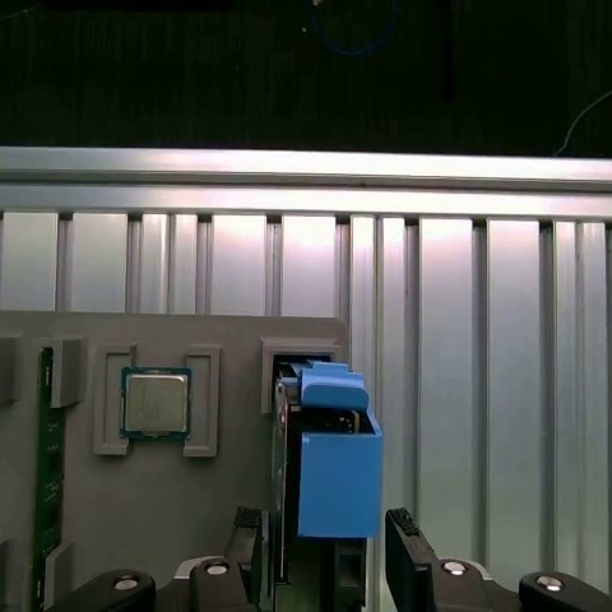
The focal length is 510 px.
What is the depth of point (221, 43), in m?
1.065
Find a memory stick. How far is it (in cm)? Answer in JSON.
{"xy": [43, 460], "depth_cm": 25.2}
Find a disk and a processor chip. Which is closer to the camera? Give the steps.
Disk: at (334, 466), depth ≈ 12.8 cm
Processor chip: at (156, 402), depth ≈ 26.2 cm
Compare the depths: 12.8 < 26.2
Closer to the camera: disk
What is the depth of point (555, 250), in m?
0.292
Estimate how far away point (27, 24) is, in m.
1.062
